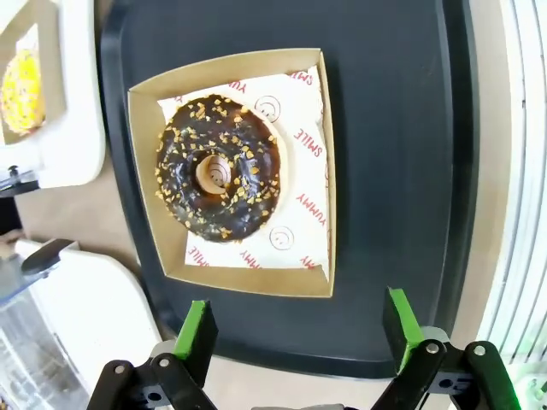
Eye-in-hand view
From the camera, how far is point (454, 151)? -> 16.8 cm.
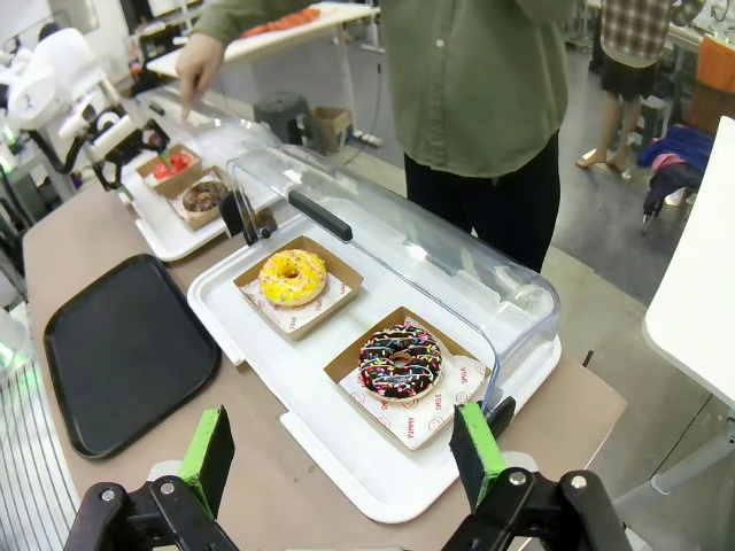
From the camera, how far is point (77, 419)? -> 47.7 cm.
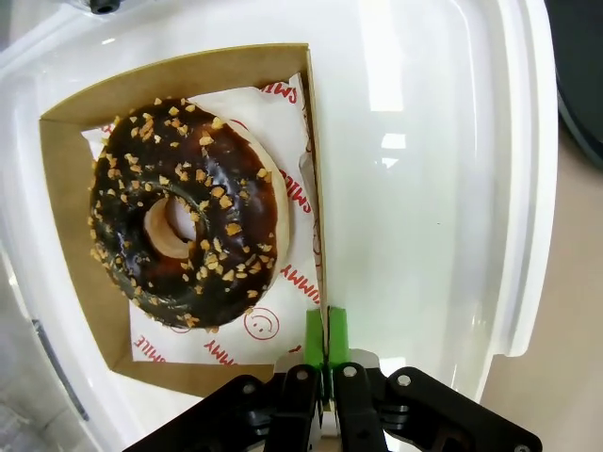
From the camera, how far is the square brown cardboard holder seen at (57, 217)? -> 13.6 cm.
